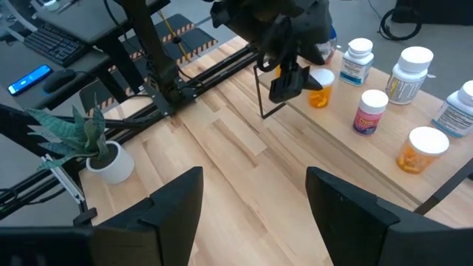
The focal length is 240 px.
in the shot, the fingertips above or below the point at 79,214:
above
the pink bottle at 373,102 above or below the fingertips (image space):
above
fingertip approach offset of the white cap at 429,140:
20.7 cm
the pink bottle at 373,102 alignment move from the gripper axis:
20.5 cm right and 2.7 cm down
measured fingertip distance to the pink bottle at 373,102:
33.8 cm
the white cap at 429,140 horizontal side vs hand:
right
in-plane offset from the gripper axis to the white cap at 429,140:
25.8 cm right and 6.7 cm down
